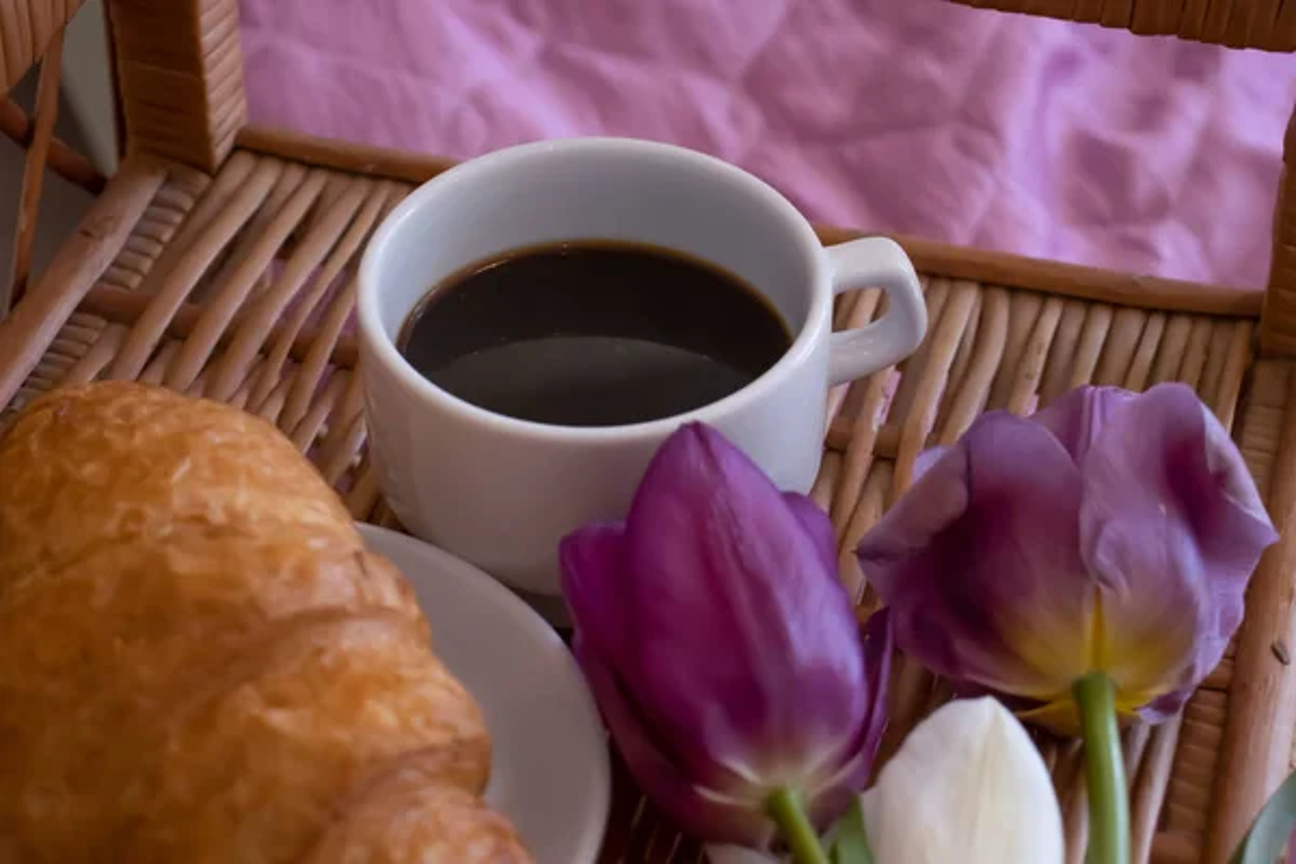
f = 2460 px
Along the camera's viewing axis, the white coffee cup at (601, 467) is 406 millimeters out.
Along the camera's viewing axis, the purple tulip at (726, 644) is 373 millimeters out.
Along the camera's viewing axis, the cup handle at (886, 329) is 447 millimeters out.
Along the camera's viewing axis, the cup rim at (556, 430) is 403 millimeters out.
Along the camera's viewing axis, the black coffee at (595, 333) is 457 millimeters out.
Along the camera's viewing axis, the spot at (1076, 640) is 388 millimeters out.
